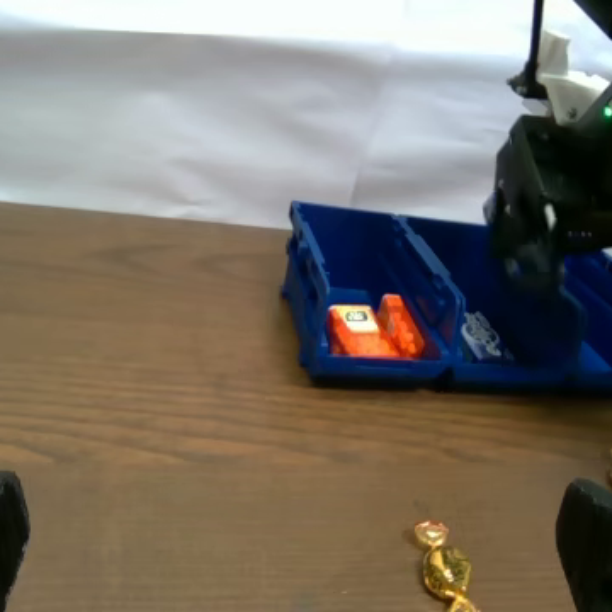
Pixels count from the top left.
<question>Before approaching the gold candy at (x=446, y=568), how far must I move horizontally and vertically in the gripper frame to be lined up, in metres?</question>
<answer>You'd move 0.08 metres to the right and 0.17 metres down.</answer>
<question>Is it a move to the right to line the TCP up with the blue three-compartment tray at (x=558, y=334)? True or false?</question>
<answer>True</answer>
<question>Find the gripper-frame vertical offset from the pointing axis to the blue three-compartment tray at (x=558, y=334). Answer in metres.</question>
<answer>The gripper should go 0.13 metres down.</answer>
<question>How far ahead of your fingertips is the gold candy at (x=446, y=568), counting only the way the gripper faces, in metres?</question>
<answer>About 0.12 metres.</answer>
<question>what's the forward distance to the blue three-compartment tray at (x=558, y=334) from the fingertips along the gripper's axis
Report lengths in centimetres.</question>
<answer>Roughly 31 centimetres ahead of the tips.</answer>
